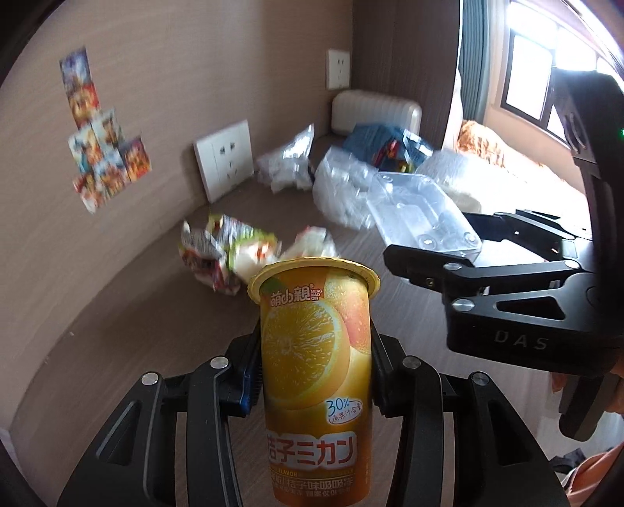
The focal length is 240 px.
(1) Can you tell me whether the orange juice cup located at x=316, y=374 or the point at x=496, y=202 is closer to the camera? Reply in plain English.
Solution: Of the orange juice cup located at x=316, y=374 and the point at x=496, y=202, the one in front from the camera's view is the orange juice cup located at x=316, y=374.
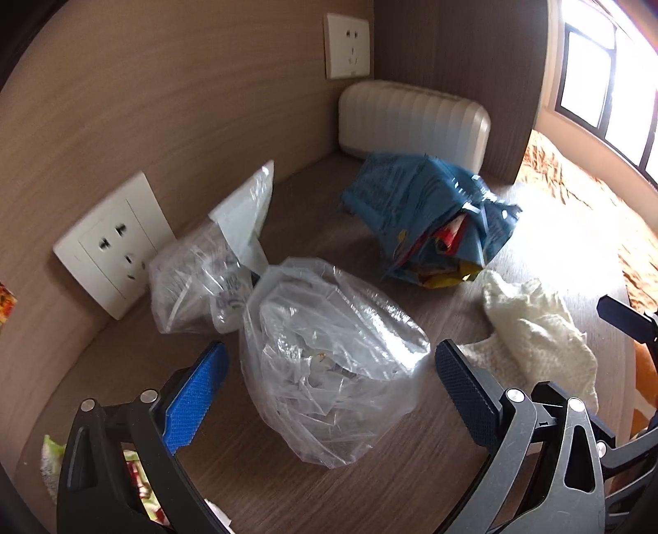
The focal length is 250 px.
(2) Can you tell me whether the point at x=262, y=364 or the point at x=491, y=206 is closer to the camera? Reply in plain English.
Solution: Of the point at x=262, y=364 and the point at x=491, y=206, the one in front from the camera's view is the point at x=262, y=364.
